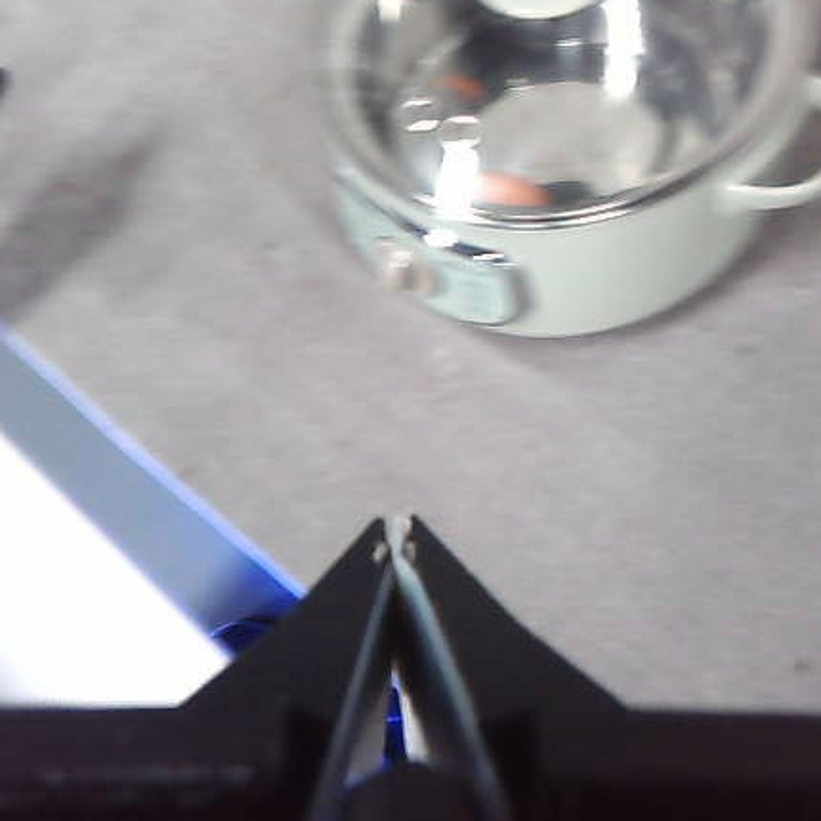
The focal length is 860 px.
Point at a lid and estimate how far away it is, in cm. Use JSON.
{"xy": [537, 71], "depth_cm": 54.3}
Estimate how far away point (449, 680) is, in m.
0.086
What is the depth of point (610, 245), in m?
0.392
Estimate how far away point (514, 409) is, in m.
0.490
